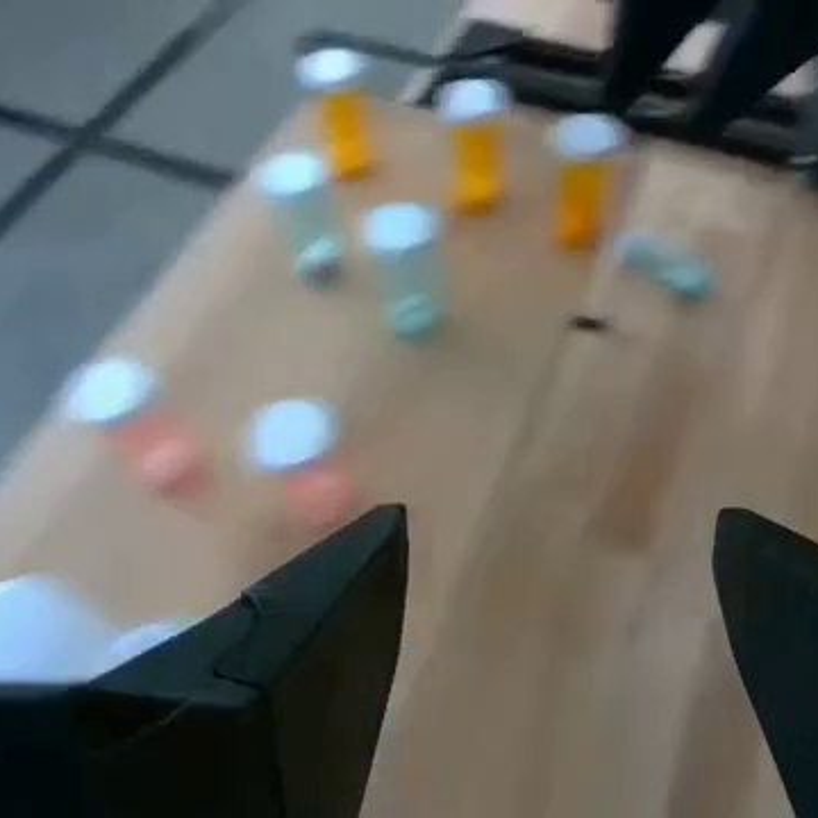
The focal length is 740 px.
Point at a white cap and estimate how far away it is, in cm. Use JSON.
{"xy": [294, 423], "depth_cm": 24.6}
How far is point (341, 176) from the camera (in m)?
0.39
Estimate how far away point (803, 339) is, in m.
0.53
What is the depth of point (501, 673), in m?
0.40
